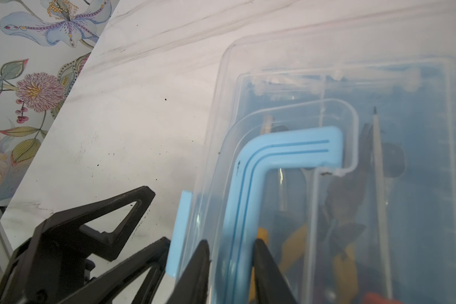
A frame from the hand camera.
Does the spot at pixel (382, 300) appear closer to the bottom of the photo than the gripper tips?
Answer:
yes
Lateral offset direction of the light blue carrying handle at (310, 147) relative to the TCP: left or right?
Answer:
right
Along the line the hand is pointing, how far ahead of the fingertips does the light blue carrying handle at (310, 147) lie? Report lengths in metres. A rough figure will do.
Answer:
about 0.02 m
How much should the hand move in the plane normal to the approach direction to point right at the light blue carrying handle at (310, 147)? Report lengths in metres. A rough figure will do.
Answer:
0.04 m to the right and 0.04 m up
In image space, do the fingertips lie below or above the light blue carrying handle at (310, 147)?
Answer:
below
